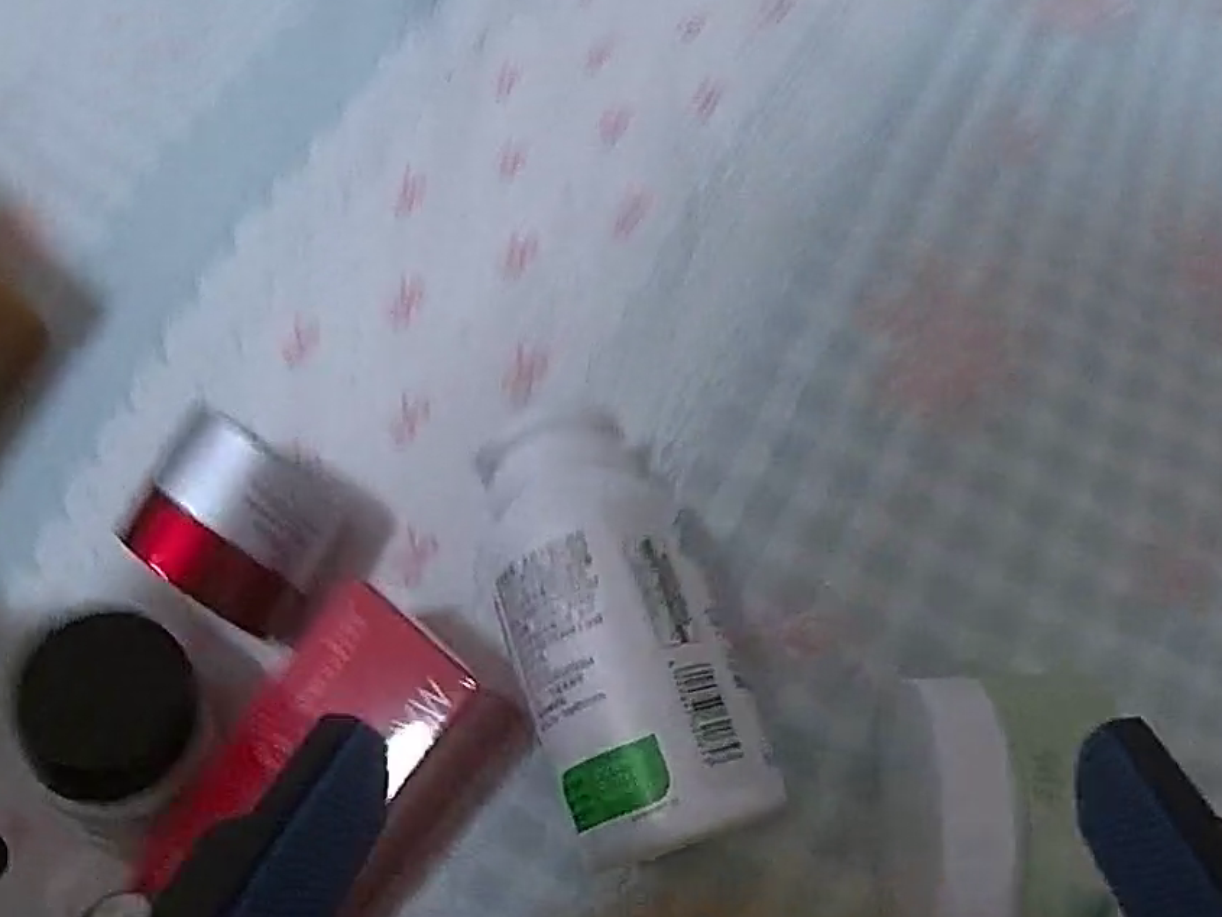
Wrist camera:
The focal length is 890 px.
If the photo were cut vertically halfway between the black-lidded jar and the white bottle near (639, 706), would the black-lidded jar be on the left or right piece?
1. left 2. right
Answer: 1.
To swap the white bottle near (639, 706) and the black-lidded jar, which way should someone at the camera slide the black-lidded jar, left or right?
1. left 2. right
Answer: 2.
